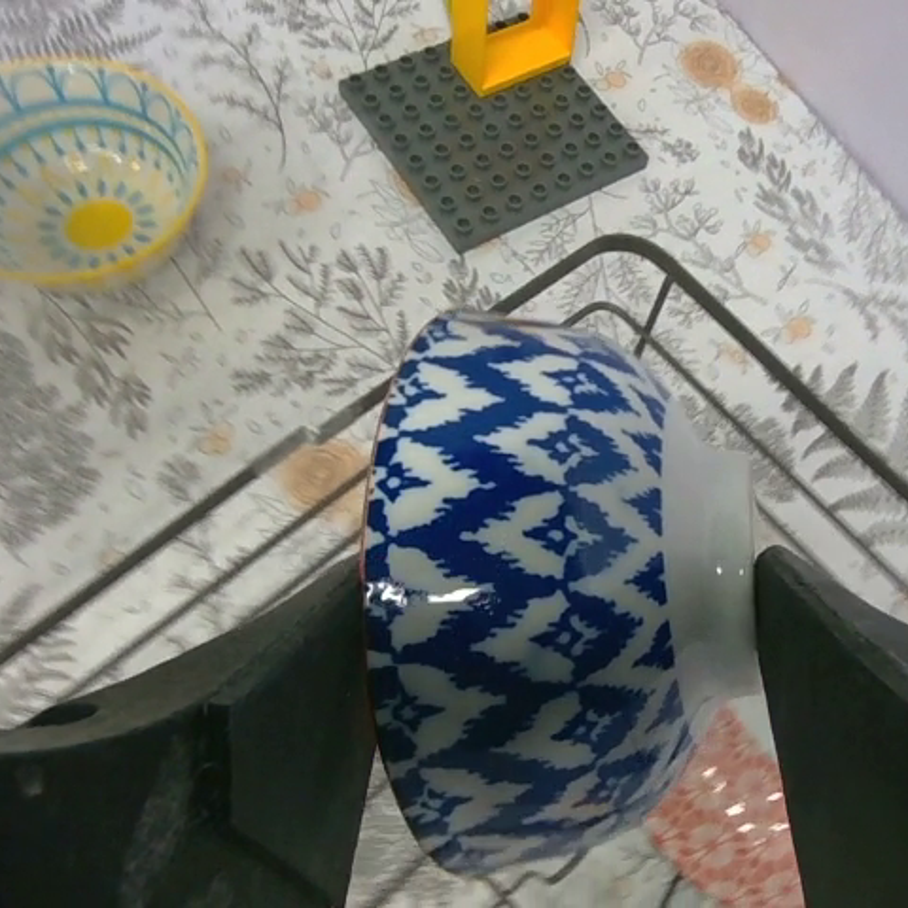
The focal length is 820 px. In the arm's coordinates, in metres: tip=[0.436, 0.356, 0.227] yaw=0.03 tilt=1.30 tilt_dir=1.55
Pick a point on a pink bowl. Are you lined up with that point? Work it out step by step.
Pink bowl: at (725, 814)
Spot straight below the gripper: (574, 563)
Offset right in the picture ≈ 0.065 m
Offset up in the picture ≈ -0.040 m
Picture right, in the arm's axes = (cos(yaw), sin(yaw)) = (cos(0.03), sin(0.03)) = (1.000, 0.030)
Picture up, in the arm's axes = (-sin(yaw), cos(yaw)) = (-0.030, 1.000)
Move = offset right * picture right + offset up * picture up = 0.065 * (1.000, 0.030) + (-0.040) * (-0.030, 1.000) = (0.066, -0.038) m
Goal = tip + move = (0.436, 0.356) + (0.066, -0.038) = (0.502, 0.318) m
Distance to move = sqrt(0.066^2 + (-0.038)^2) = 0.076 m
Lined up (within 0.02 m)? 0.076 >= 0.02, so no
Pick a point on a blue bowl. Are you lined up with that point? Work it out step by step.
Blue bowl: at (526, 625)
Spot straight below the gripper: (574, 563)
Offset right in the picture ≈ -0.011 m
Offset up in the picture ≈ -0.018 m
Picture right, in the arm's axes = (cos(yaw), sin(yaw)) = (cos(0.03), sin(0.03)) = (1.000, 0.030)
Picture up, in the arm's axes = (-sin(yaw), cos(yaw)) = (-0.030, 1.000)
Move = offset right * picture right + offset up * picture up = -0.011 * (1.000, 0.030) + (-0.018) * (-0.030, 1.000) = (-0.010, -0.018) m
Goal = tip + move = (0.436, 0.356) + (-0.010, -0.018) = (0.426, 0.338) m
Distance to move = sqrt((-0.010)^2 + (-0.018)^2) = 0.021 m
Lined up (within 0.02 m)? 0.021 >= 0.02, so no
